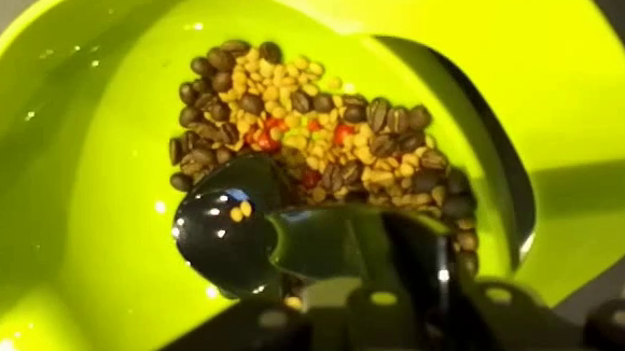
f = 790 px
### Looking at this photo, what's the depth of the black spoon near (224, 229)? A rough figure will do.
Approx. 27 centimetres.

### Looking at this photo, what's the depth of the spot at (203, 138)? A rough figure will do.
Approx. 31 centimetres.

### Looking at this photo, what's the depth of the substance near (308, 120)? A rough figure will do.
Approx. 29 centimetres.

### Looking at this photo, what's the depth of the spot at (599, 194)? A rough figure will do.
Approx. 19 centimetres.

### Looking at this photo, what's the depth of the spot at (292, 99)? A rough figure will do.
Approx. 29 centimetres.

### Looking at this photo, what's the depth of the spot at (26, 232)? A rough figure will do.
Approx. 30 centimetres.

